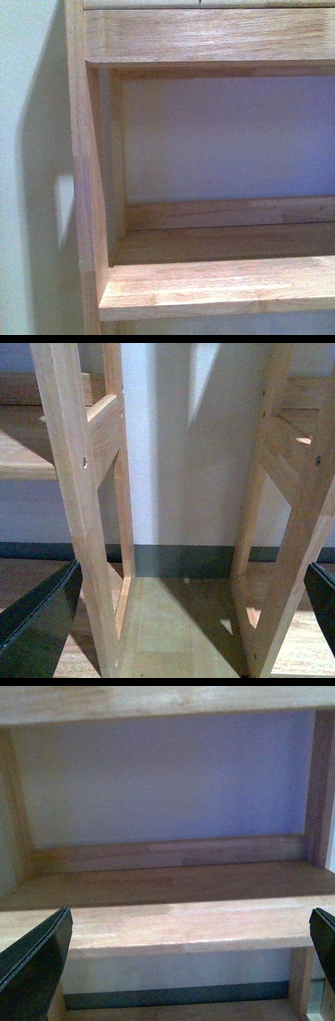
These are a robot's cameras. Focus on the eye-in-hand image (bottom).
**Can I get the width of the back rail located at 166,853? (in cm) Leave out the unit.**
5.7

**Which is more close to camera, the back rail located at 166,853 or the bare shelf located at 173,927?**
bare shelf

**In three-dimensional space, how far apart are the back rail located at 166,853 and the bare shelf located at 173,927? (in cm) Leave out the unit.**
24.8

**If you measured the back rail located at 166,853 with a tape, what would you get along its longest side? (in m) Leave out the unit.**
0.606

